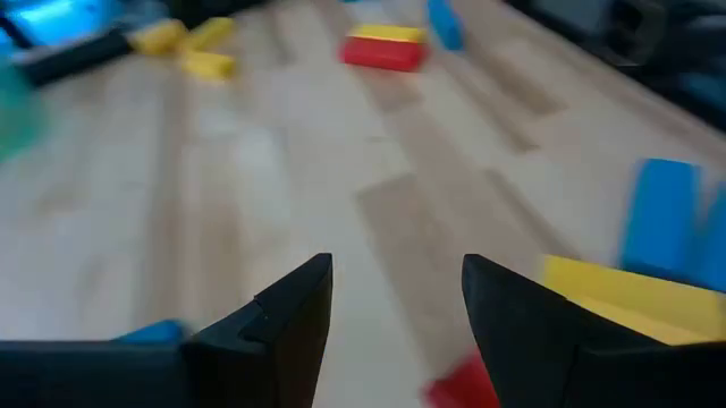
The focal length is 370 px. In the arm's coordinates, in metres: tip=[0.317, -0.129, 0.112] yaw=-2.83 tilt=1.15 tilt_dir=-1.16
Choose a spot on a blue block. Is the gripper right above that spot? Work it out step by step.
Blue block: at (664, 202)
Going straight down, the gripper lands at: (435, 388)
Offset right in the picture ≈ 0.136 m
Offset up in the picture ≈ 0.077 m
Picture right, in the arm's axes = (cos(yaw), sin(yaw)) = (cos(-2.83), sin(-2.83)) = (-0.952, -0.307)
Picture up, in the arm's axes = (-sin(yaw), cos(yaw)) = (0.307, -0.952)
Move = offset right * picture right + offset up * picture up = 0.136 * (-0.952, -0.307) + 0.077 * (0.307, -0.952) = (-0.106, -0.115) m
Target = tip + move = (0.317, -0.129) + (-0.106, -0.115) = (0.211, -0.244) m
Length of the move = sqrt((-0.106)^2 + (-0.115)^2) = 0.156 m
Lined up (within 0.02 m)? 0.156 >= 0.02, so no
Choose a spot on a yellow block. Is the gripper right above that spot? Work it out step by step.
Yellow block: at (406, 34)
Going straight down, the gripper lands at: (435, 388)
Offset right in the picture ≈ 0.020 m (measured parallel to the ground, though from here the point appears left of the landing spot)
Offset up in the picture ≈ 0.322 m
Picture right, in the arm's axes = (cos(yaw), sin(yaw)) = (cos(-2.83), sin(-2.83)) = (-0.952, -0.307)
Picture up, in the arm's axes = (-sin(yaw), cos(yaw)) = (0.307, -0.952)
Move = offset right * picture right + offset up * picture up = 0.020 * (-0.952, -0.307) + 0.322 * (0.307, -0.952) = (0.080, -0.313) m
Target = tip + move = (0.317, -0.129) + (0.080, -0.313) = (0.397, -0.442) m
Length of the move = sqrt(0.080^2 + (-0.313)^2) = 0.323 m
Lined up (within 0.02 m)? 0.323 >= 0.02, so no
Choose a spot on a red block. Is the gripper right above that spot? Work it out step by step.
Red block: at (397, 56)
Going straight down, the gripper lands at: (435, 388)
Offset right in the picture ≈ 0.007 m (measured parallel to the ground, though from here the point appears left of the landing spot)
Offset up in the picture ≈ 0.290 m
Picture right, in the arm's axes = (cos(yaw), sin(yaw)) = (cos(-2.83), sin(-2.83)) = (-0.952, -0.307)
Picture up, in the arm's axes = (-sin(yaw), cos(yaw)) = (0.307, -0.952)
Move = offset right * picture right + offset up * picture up = 0.007 * (-0.952, -0.307) + 0.290 * (0.307, -0.952) = (0.082, -0.278) m
Target = tip + move = (0.317, -0.129) + (0.082, -0.278) = (0.399, -0.407) m
Length of the move = sqrt(0.082^2 + (-0.278)^2) = 0.290 m
Lined up (within 0.02 m)? 0.290 >= 0.02, so no
